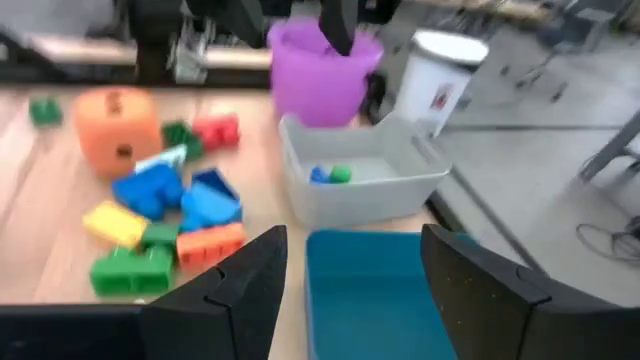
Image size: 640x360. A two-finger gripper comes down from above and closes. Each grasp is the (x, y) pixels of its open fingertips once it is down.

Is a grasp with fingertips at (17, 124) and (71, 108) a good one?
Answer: Yes

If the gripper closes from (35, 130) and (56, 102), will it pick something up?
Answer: Yes

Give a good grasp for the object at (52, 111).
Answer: [[22, 119], [69, 111]]

